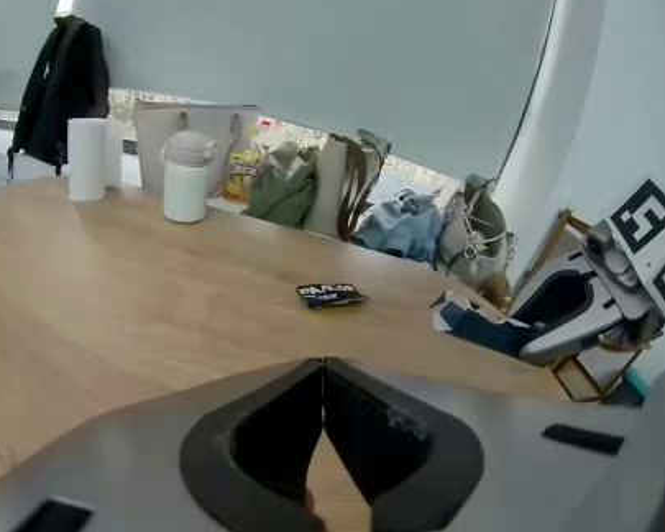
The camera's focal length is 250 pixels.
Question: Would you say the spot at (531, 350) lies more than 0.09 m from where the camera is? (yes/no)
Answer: yes

